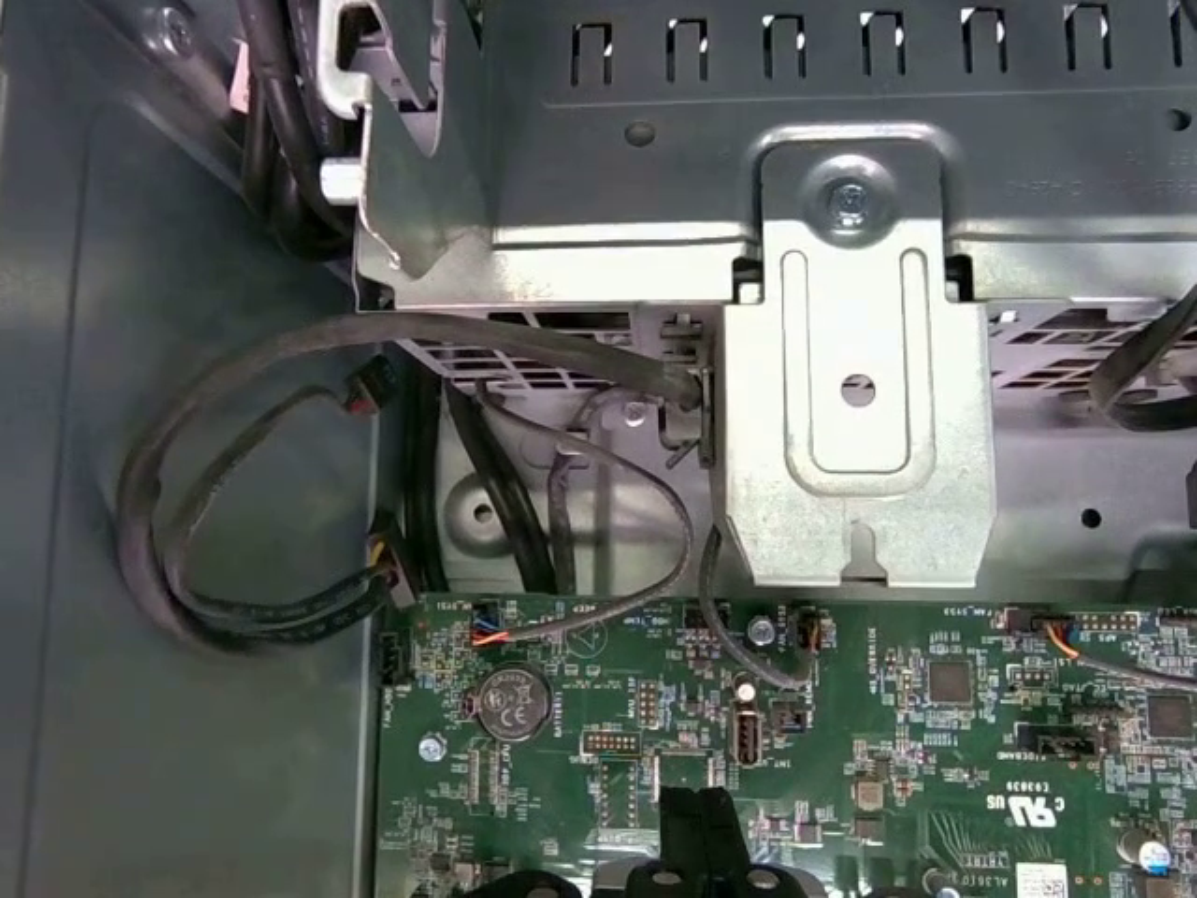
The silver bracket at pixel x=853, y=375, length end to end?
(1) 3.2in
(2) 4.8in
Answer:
(1)
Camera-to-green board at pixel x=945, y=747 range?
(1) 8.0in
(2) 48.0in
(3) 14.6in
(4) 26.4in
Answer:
(1)
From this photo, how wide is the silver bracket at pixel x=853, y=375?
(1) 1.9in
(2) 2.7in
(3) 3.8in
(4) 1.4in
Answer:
(1)
